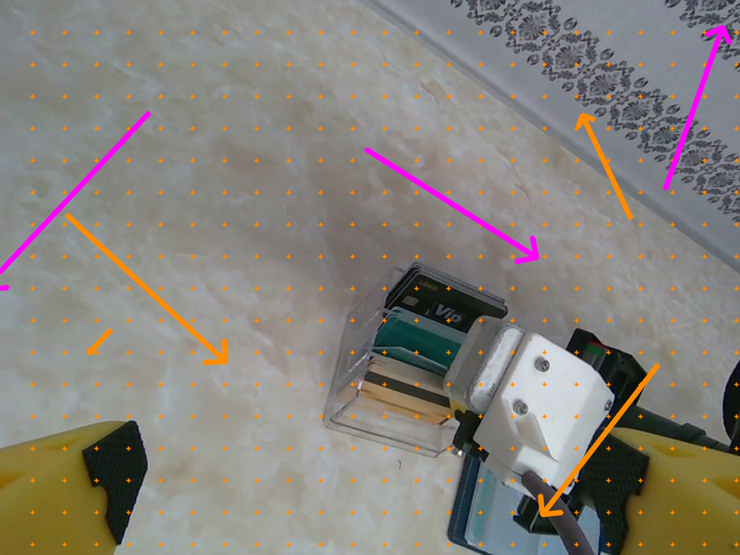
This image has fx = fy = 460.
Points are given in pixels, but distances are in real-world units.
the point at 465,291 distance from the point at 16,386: 29.9 centimeters
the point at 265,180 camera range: 38.8 centimeters
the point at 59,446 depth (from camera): 7.9 centimeters
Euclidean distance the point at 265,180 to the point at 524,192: 31.4 centimeters
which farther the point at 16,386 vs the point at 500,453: The point at 16,386
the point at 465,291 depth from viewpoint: 34.3 centimeters
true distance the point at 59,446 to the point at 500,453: 15.2 centimeters
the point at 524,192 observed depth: 53.8 centimeters
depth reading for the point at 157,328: 31.4 centimeters
